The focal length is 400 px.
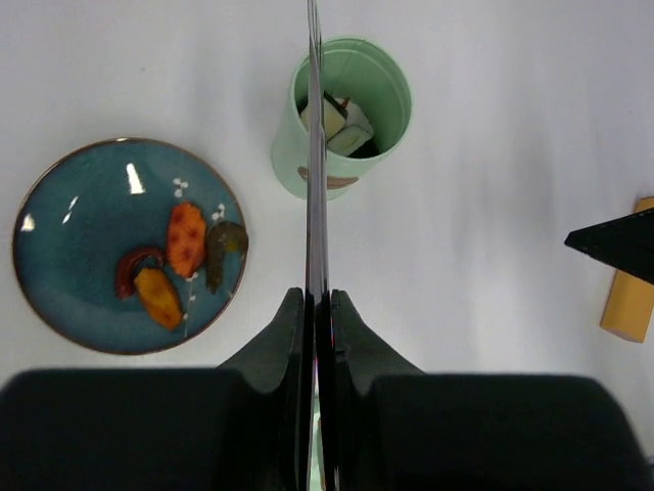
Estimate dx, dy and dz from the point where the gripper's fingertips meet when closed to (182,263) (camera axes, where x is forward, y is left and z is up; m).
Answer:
(0.253, 0.146, 0.005)

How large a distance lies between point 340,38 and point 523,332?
1.360 feet

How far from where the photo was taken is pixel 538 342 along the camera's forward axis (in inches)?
20.27

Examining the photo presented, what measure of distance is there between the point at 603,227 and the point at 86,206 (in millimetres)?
475

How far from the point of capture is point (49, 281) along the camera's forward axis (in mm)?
376

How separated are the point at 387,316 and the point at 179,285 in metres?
0.24

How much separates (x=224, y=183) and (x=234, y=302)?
12.7 cm

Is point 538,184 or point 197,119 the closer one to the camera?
point 197,119

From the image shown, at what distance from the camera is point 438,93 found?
1.691 ft

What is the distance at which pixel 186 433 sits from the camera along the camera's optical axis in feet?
0.11

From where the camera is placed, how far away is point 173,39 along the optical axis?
444mm

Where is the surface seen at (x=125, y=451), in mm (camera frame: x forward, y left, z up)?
(31, 16, -16)

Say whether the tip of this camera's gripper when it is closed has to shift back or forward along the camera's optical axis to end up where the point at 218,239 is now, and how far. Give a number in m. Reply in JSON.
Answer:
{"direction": "forward", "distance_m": 0.262}

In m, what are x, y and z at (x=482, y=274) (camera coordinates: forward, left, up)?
(0.505, -0.196, -0.032)

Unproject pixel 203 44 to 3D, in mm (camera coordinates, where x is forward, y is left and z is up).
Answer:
(452, 143, 234)

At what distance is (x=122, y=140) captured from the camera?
394mm

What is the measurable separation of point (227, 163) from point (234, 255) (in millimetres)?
109

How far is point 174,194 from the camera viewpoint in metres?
0.42

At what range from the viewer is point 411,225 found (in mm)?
488

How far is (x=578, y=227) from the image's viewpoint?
21.49 inches

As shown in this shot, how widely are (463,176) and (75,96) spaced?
0.46 m

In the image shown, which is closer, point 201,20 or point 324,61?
point 324,61

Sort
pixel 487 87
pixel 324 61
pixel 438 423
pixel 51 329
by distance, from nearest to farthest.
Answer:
pixel 438 423 < pixel 324 61 < pixel 51 329 < pixel 487 87

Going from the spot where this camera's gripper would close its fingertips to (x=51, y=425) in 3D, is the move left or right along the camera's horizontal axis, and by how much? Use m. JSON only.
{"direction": "left", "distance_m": 0.020}

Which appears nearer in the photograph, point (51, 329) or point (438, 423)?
point (438, 423)

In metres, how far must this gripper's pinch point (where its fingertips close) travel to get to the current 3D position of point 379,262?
0.33

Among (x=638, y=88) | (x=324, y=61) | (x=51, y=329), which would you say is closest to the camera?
(x=324, y=61)
